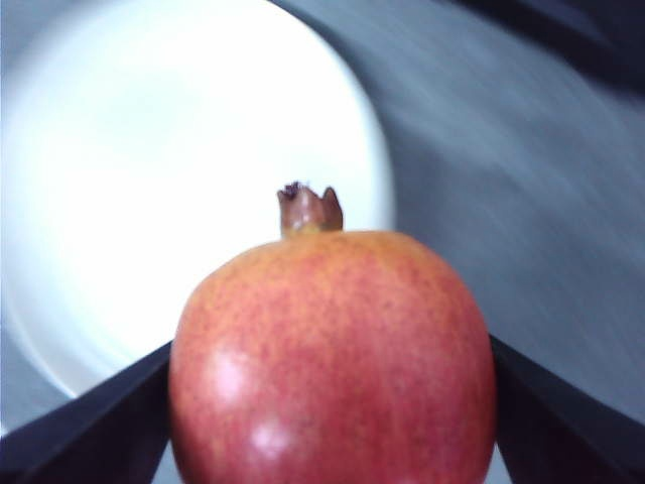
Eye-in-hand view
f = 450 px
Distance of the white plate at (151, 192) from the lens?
Around 23.5 centimetres.
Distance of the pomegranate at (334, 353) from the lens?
Around 7.9 centimetres.
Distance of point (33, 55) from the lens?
Around 25.6 centimetres.
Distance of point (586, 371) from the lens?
Around 19.2 centimetres.
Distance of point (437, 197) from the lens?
Around 20.8 centimetres.
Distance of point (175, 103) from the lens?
Around 23.4 centimetres.
